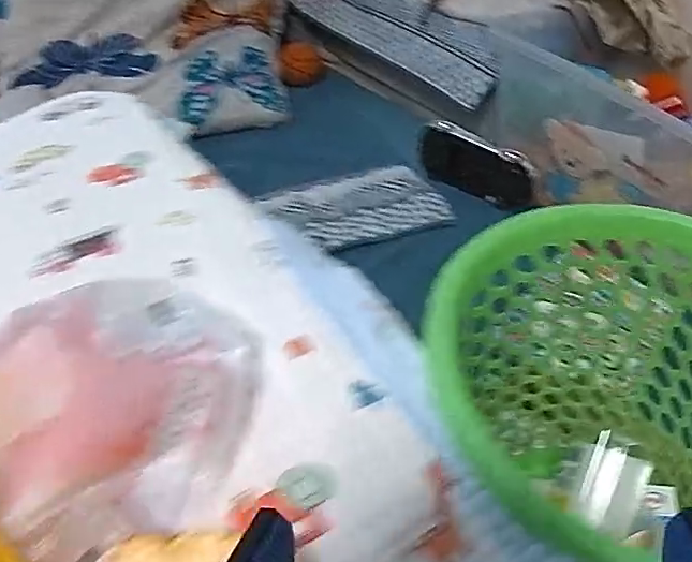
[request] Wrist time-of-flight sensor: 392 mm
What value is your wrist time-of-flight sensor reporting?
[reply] 392 mm
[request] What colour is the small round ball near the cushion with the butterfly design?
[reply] The small ball is orange.
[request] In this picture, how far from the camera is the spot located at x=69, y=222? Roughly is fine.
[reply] 399 millimeters
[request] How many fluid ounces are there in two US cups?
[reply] 16 fluid ounces
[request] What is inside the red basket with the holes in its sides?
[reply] The basket is green, not red; it holds some small packaged items.
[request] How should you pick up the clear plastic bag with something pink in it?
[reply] Pinch a loose fold gently and lift slowly.
